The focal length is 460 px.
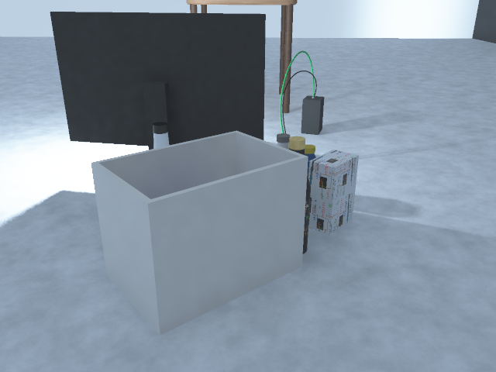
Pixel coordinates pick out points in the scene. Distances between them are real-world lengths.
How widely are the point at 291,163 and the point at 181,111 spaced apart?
448mm

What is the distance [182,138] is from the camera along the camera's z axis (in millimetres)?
1135

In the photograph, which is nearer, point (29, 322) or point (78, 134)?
point (29, 322)

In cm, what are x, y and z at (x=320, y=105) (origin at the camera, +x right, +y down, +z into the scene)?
(25.5, -28.5, 160.7)

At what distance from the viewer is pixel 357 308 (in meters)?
0.75

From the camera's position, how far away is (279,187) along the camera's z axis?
75.4 cm

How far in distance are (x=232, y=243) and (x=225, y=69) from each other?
0.48m

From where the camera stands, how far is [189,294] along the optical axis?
700mm

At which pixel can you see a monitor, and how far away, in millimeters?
(160, 74), 1082 millimeters

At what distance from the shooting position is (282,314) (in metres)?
0.73

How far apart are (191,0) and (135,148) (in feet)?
2.21

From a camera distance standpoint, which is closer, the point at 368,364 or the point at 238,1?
the point at 368,364

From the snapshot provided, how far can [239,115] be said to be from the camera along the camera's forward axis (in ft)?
3.56

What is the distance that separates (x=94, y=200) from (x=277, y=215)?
1.848 feet

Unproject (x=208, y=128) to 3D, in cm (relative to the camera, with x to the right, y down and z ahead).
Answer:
(-9.7, -14.1, 111.1)

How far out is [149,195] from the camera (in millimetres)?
826

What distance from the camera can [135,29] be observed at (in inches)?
41.45

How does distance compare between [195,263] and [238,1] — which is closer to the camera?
[195,263]
